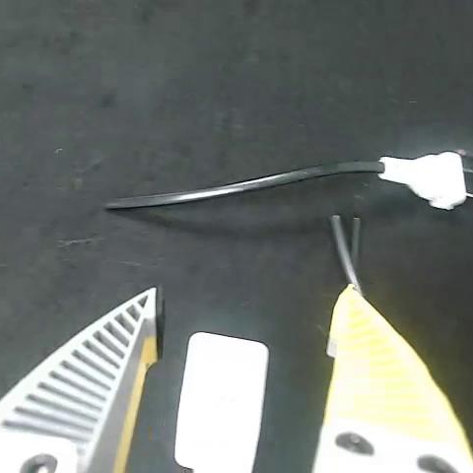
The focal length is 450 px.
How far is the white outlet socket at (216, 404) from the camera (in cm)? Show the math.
Actual span ~ 3.0 cm
Opposite edges: (180, 400), (262, 409)
Apparent span = sqrt((262 - 180)**2 + (409 - 400)**2) = 82 px
Distance = focal length * actual span / apparent span = 450 * 3.0 / 82 = 16.5 cm
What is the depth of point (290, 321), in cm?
19.2
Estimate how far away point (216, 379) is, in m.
0.17
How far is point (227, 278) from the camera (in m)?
0.20
